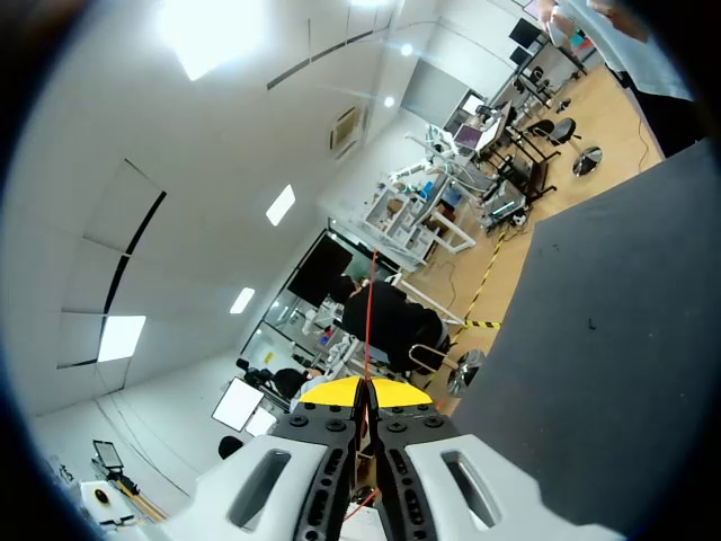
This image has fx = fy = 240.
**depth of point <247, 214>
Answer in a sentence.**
Measured from the camera, point <247, 214> is 2.75 m away.

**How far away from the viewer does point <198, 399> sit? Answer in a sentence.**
Measured from the camera, point <198, 399> is 2.62 m away.

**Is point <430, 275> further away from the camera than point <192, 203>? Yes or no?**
yes

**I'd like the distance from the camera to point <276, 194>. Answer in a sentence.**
The distance between the lens and point <276, 194> is 3.10 m.

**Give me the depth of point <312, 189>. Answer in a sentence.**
The distance from the camera to point <312, 189> is 4.12 m.

